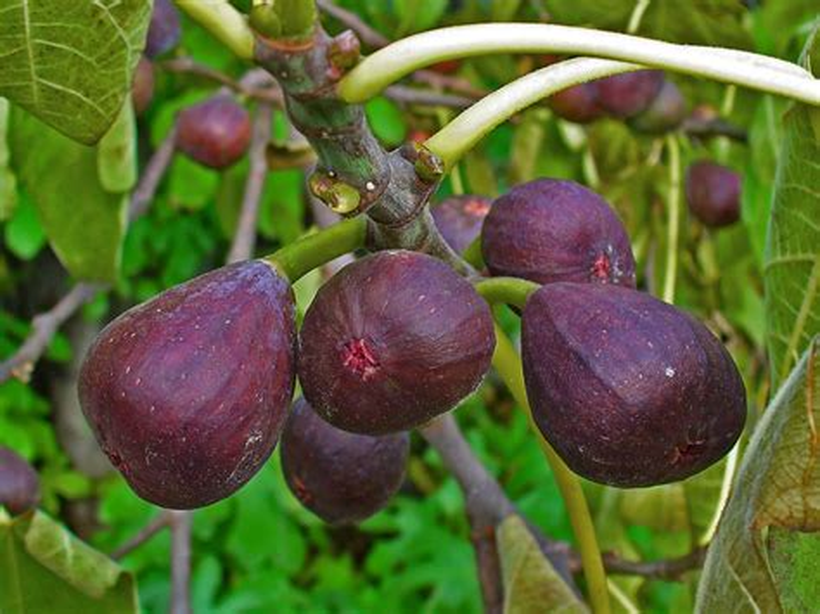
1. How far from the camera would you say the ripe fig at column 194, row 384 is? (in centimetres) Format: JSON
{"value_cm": 39.4}
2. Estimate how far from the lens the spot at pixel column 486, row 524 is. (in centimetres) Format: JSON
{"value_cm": 54.6}
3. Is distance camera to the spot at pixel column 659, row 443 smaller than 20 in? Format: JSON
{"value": true}
